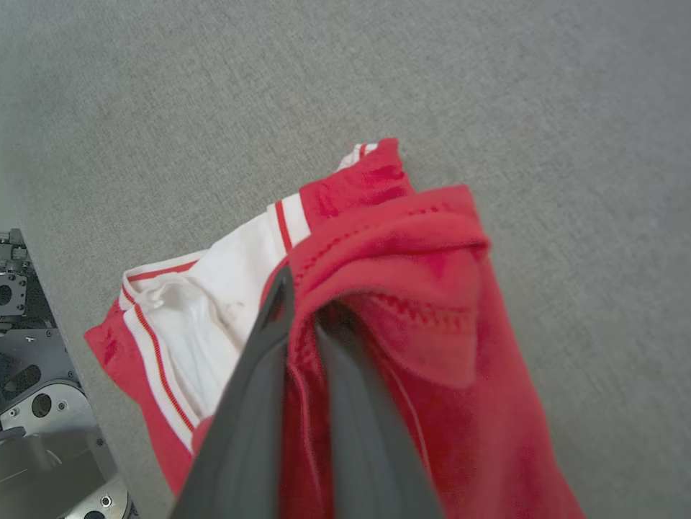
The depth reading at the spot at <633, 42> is 20.5 cm.
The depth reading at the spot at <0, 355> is 36.2 cm.
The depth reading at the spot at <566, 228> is 18.2 cm.
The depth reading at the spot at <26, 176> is 20.5 cm.
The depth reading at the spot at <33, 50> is 21.2 cm.
